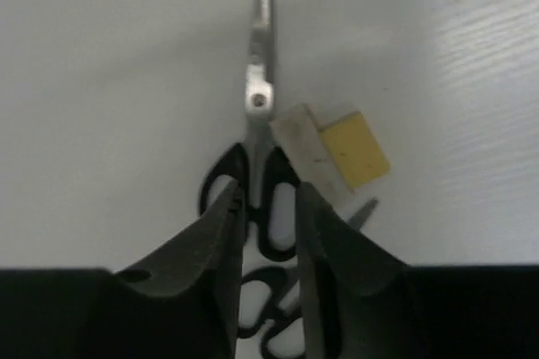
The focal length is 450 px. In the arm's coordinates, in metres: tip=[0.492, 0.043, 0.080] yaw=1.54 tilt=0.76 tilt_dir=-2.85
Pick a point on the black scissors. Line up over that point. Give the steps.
Black scissors: pixel (258, 164)
Spot straight below the gripper: (317, 145)
Gap right in the image ≈ -0.034 m
Gap up in the image ≈ -0.013 m
Image right, in the arm's axes = (cos(yaw), sin(yaw)) = (cos(1.54), sin(1.54)) = (0.031, 1.000)
Image up, in the arm's axes = (-sin(yaw), cos(yaw)) = (-1.000, 0.031)
Move = gap right × image right + gap up × image up = -0.034 × (0.031, 1.000) + (-0.013) × (-1.000, 0.031) = (0.012, -0.034) m
Target = tip + move = (0.492, 0.043) + (0.012, -0.034) = (0.504, 0.009) m
Length of the move = √(0.012² + (-0.034)²) = 0.036 m
Lined up to begin with (within 0.02 m)? 0.036 ≥ 0.02, so no
